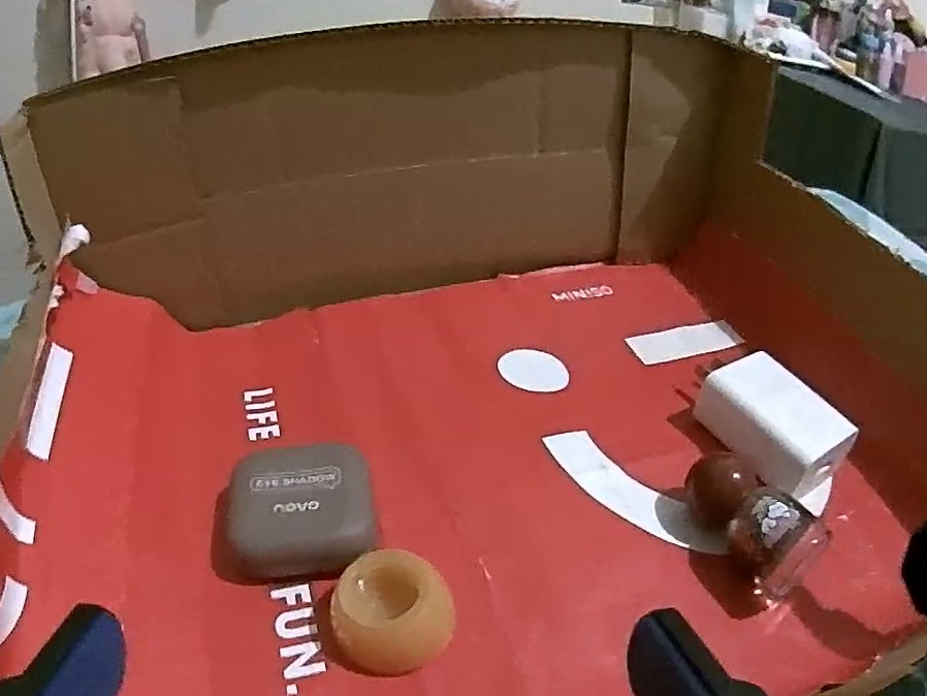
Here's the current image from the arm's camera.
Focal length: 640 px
What's the actual width across the grey eye-shadow case at (296, 506)?
a. 360 mm b. 99 mm c. 52 mm d. 188 mm
c
distance camera the brown ball stopper at (718, 482)
a. 1606 mm b. 193 mm c. 793 mm d. 391 mm
b
Is the open cardboard box at (408, 117) nearer the camera than the white charger block at (774, 419), or is it the reverse?
a. the open cardboard box b. the white charger block
b
